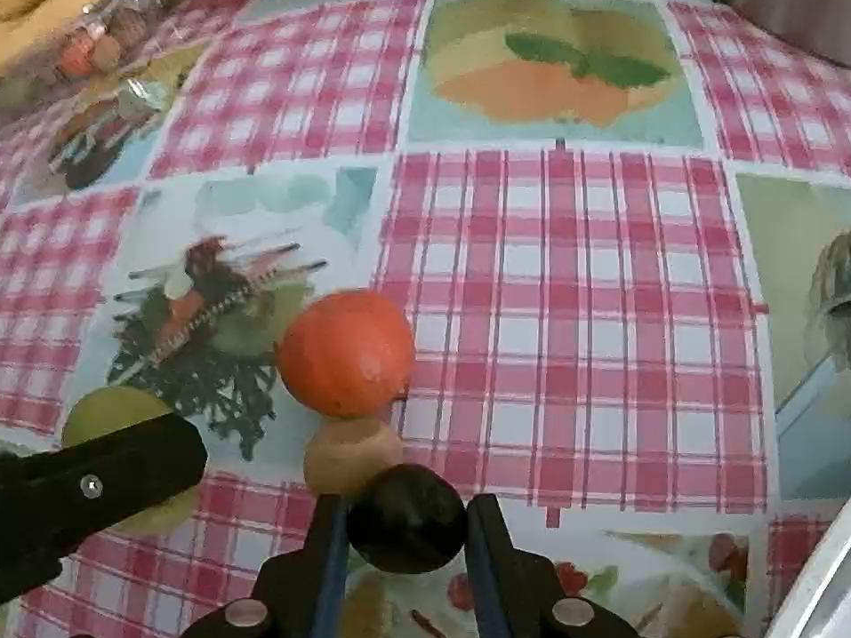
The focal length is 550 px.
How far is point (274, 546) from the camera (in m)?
0.15
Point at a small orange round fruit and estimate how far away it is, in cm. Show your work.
Location: (346, 355)
Opposite edges: (294, 397), (402, 311)
Size in the image = sqrt((402 - 294)**2 + (397 - 311)**2) = 138 px
Real size ~ 3.6 cm
Depth = focal length * real size / size in the image = 550 * 3.6 / 138 = 14.3 cm
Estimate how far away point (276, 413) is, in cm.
16.6
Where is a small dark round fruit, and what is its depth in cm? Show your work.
Location: (405, 523)
Opposite edges: (368, 562), (447, 483)
Size in the image = sqrt((447 - 368)**2 + (562 - 483)**2) = 112 px
Real size ~ 2.5 cm
Depth = focal length * real size / size in the image = 550 * 2.5 / 112 = 12.3 cm
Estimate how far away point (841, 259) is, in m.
0.14
